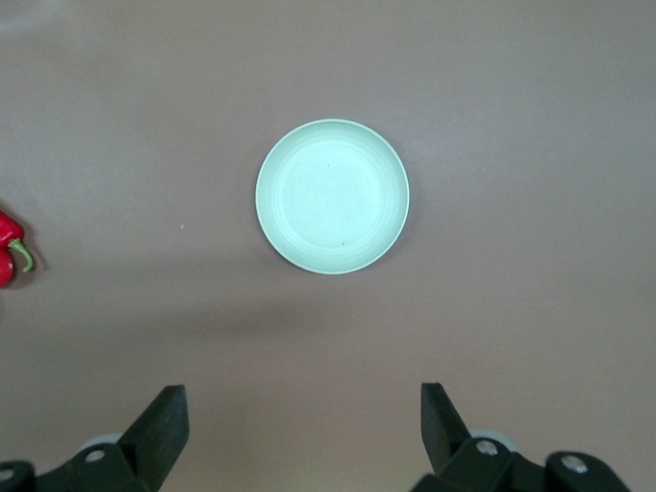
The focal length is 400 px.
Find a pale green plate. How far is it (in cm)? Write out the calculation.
Position in the image: (332, 197)
Opposite edges: (332, 119), (332, 274)
Apparent size = 274 - 119 = 155 px
Physical size ≈ 22.7 cm
Distance from the camera = focal length × physical size / apparent size = 400 × 22.7 / 155 = 58.6 cm
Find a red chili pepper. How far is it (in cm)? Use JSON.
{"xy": [11, 243], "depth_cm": 60.6}
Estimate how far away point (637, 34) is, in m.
0.561
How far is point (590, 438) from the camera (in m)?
0.637
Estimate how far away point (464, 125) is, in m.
0.584
